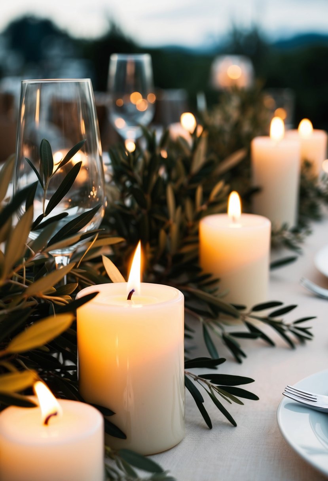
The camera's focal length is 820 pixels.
The wine glass @ [62, 133]: how wide? Answer in a sentence. Answer: A gripper closing on the wine glass @ [62, 133] needs an opening of about 0.070 meters.
What would a ruler say the lit candle flame @ [135, 271] is, lengthwise? Answer in a sentence. Answer: Based on the photo, the length of the lit candle flame @ [135, 271] is estimated at 0.039 meters.
How much is the width of the narrow green leaf @ [40, 333]? Answer in a sentence. Answer: A gripper closing on the narrow green leaf @ [40, 333] needs an opening of about 0.013 meters.
